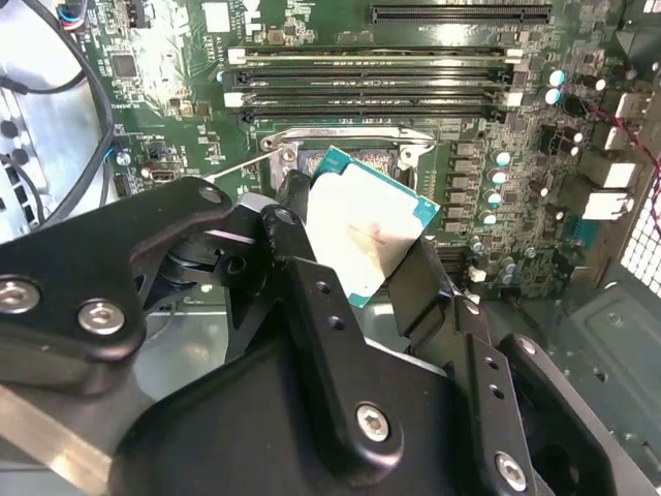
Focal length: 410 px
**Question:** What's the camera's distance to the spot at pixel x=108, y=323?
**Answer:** about 6.1 cm

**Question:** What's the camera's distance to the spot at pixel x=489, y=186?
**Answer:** about 26.0 cm

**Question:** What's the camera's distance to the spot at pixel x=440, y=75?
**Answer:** about 22.4 cm

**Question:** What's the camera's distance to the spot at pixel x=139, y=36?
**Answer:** about 21.3 cm

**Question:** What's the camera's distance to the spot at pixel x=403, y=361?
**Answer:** about 9.0 cm

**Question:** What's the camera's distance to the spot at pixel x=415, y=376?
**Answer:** about 8.7 cm

